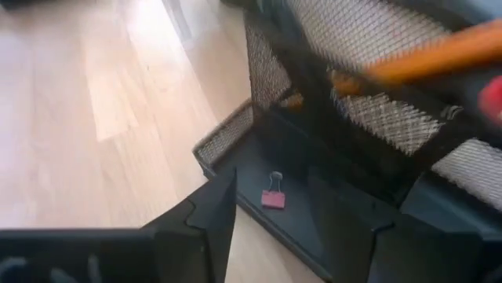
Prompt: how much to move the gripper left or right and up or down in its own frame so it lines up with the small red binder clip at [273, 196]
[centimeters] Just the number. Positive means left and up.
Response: -0.4, -3.8

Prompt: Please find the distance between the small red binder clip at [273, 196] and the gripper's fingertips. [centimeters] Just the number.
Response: 6.1

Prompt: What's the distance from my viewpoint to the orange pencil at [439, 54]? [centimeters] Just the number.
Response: 9.2

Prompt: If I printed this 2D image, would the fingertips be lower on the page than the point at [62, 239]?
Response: no

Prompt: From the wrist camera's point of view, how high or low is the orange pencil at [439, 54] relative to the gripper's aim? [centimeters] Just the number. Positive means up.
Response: +5.3

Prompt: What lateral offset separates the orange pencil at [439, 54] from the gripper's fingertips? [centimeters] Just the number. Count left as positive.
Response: -5.9

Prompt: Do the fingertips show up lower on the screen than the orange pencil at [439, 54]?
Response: yes

